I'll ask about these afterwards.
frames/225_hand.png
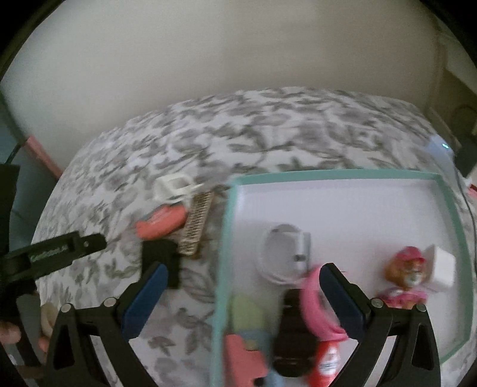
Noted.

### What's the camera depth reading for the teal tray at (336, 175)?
17.8 centimetres

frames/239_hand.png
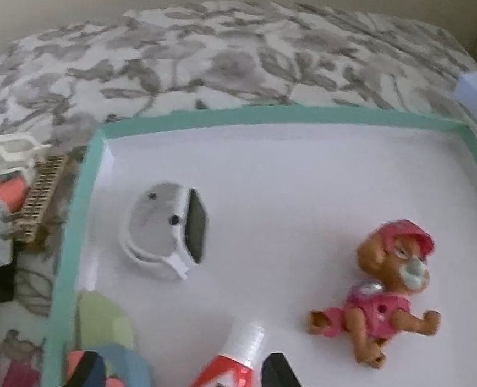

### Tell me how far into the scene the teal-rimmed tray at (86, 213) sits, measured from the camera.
19.5 centimetres

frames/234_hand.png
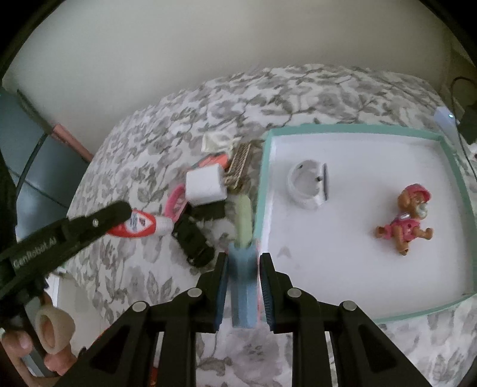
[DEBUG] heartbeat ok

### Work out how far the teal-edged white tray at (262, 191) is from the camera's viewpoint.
20.2 centimetres

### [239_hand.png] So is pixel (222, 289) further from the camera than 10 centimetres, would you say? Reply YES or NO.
YES

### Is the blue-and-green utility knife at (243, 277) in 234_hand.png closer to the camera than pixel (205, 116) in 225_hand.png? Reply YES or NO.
YES

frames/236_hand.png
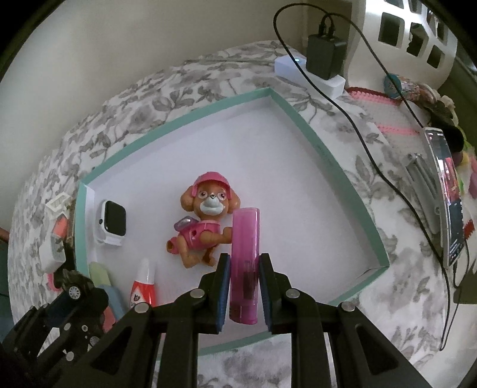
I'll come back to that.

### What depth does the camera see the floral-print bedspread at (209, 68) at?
27.9 centimetres

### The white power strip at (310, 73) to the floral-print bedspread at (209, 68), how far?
19.9 centimetres

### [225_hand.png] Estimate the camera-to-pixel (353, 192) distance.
18.4 centimetres

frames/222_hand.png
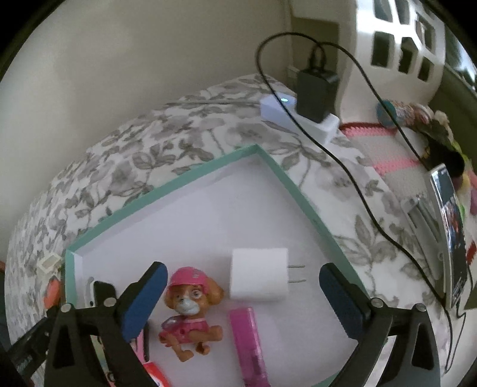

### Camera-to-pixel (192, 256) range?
16.7 centimetres

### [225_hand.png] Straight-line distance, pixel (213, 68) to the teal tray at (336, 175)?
42.6 centimetres

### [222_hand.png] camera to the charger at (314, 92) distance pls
16.7 centimetres

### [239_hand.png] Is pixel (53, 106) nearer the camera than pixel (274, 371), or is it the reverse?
pixel (274, 371)

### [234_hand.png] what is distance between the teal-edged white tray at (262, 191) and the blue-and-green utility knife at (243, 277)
11.4 centimetres

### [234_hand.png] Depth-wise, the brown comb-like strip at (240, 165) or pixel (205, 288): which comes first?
pixel (205, 288)

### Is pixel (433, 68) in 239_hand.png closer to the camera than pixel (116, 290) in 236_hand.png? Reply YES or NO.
NO

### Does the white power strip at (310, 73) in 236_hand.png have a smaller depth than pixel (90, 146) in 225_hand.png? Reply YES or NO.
YES

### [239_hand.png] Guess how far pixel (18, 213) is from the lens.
20.5 centimetres

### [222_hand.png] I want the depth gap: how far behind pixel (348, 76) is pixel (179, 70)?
15.1 centimetres

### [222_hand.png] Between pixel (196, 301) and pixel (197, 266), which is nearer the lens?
pixel (196, 301)

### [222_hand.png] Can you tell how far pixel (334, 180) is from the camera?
19.0 centimetres

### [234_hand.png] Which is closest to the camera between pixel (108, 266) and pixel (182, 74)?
pixel (108, 266)

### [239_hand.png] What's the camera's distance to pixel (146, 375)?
14.0 centimetres

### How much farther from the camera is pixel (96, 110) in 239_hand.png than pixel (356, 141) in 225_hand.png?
6.3 centimetres

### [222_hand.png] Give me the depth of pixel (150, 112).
34.2 centimetres

